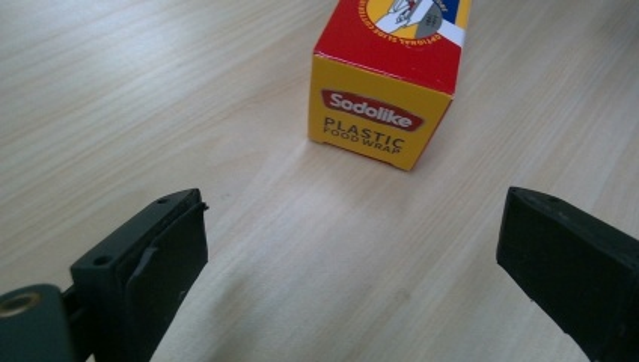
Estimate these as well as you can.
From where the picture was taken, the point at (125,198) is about 14.0 cm away.
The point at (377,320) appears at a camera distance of 12.8 cm.
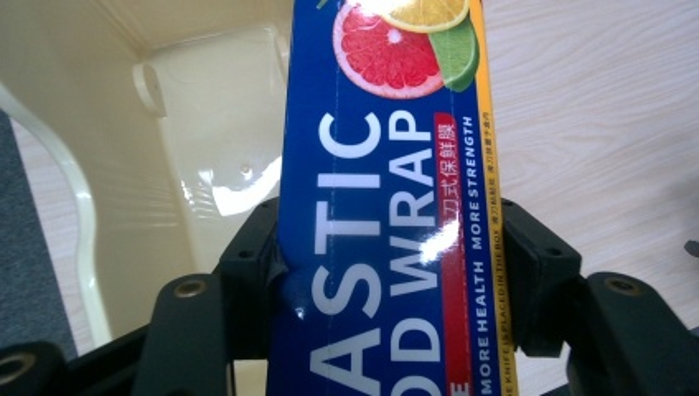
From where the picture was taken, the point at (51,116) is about 20.0 cm away.
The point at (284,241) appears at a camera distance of 8.4 cm.
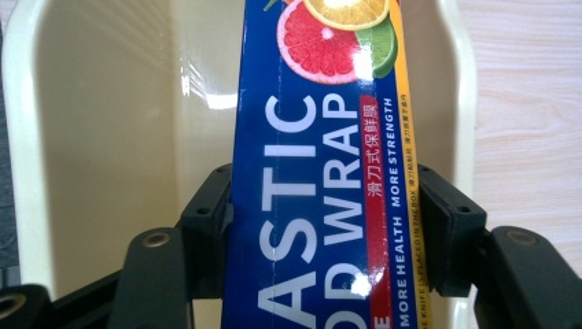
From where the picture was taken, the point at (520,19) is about 28.8 cm away.
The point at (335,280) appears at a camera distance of 7.9 cm.
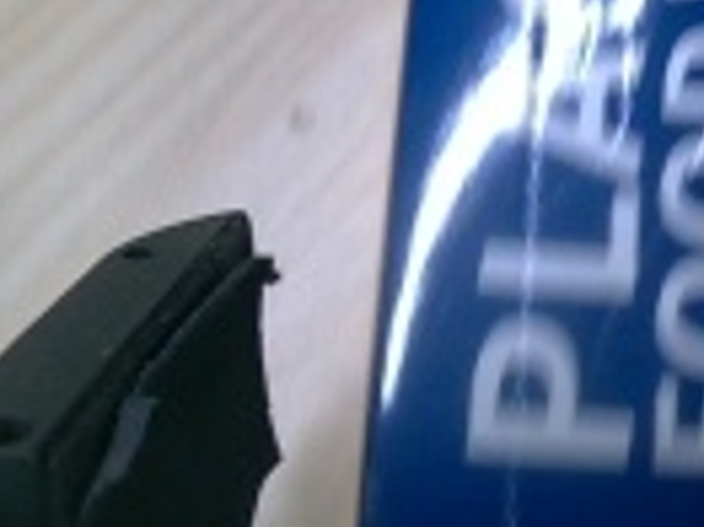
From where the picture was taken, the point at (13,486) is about 7.0 cm away.
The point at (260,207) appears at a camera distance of 15.8 cm.
